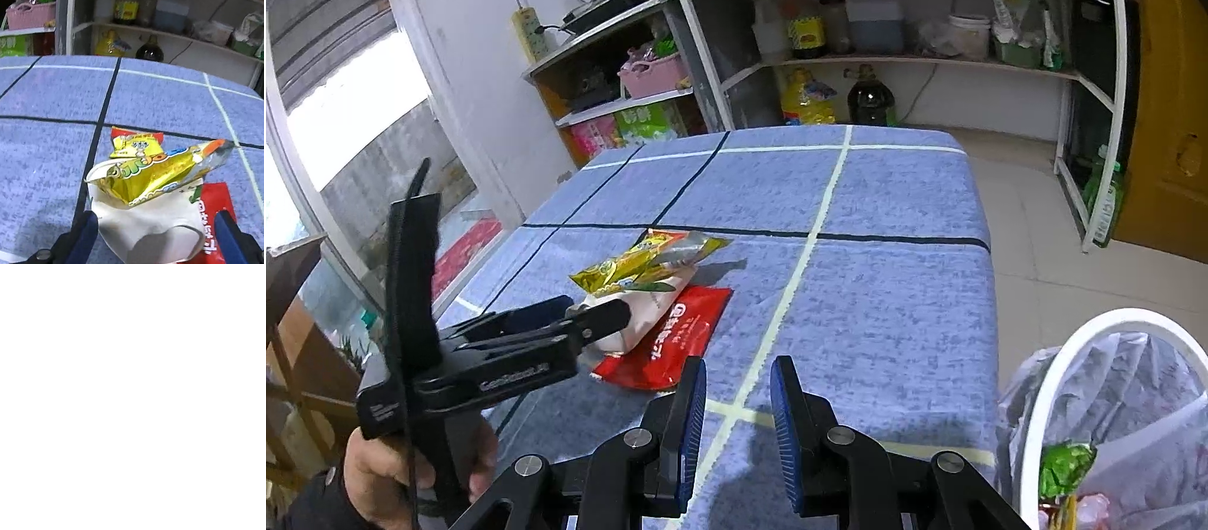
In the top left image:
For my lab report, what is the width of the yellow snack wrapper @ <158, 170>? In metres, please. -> 0.027
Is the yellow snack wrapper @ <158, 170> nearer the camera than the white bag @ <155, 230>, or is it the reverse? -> white bag
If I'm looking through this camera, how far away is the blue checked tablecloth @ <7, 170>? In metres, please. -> 0.151
